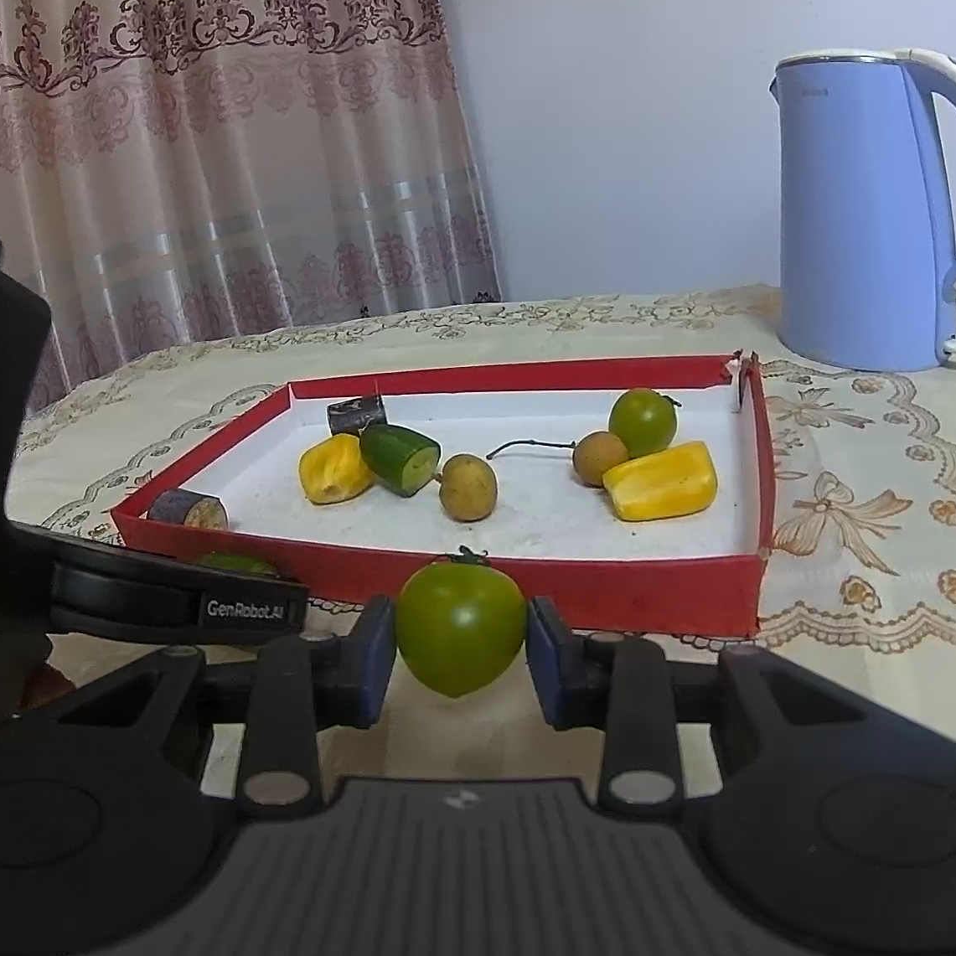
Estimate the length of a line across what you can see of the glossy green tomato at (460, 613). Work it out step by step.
Actual span ~ 3.1 cm
Opposite edges: (460, 560), (460, 696)
Span in pixels = 696 - 560 = 136 px
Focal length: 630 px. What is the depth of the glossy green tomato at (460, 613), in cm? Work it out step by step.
Depth = focal length * actual span / span in pixels = 630 * 3.1 / 136 = 14.4 cm
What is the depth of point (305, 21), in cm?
104.8
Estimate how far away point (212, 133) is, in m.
1.01
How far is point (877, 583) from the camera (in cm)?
19.8
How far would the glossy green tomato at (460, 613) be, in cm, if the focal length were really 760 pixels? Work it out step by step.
Depth = focal length * actual span / span in pixels = 760 * 3.1 / 136 = 17.3 cm
